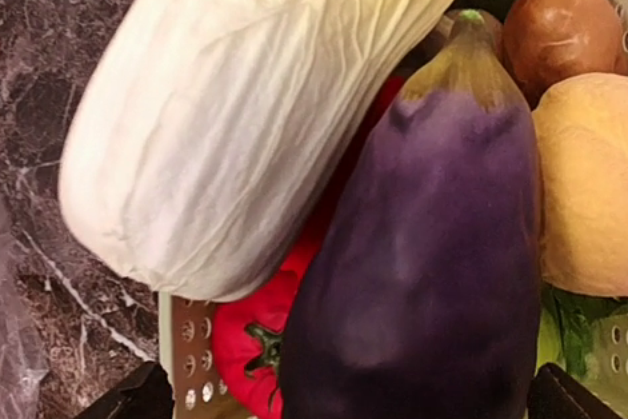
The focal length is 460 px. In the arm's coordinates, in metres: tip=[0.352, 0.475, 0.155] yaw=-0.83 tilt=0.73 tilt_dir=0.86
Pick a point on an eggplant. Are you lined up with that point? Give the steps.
Eggplant: at (412, 327)
Spot straight below the gripper: (353, 388)
Error right in the picture ≈ 0.014 m
Error up in the picture ≈ 0.015 m
Picture right, in the arm's axes = (cos(yaw), sin(yaw)) = (cos(-0.83), sin(-0.83)) = (0.675, -0.738)
Picture up, in the arm's axes = (-sin(yaw), cos(yaw)) = (0.738, 0.675)
Move = error right × picture right + error up × picture up = 0.014 × (0.675, -0.738) + 0.015 × (0.738, 0.675) = (0.021, 0.000) m
Goal = tip + move = (0.352, 0.475) + (0.021, 0.000) = (0.373, 0.475) m
Length of the move = √(0.021² + 0.000²) = 0.021 m
Lined up (within 0.02 m)? 0.021 ≥ 0.02, so no
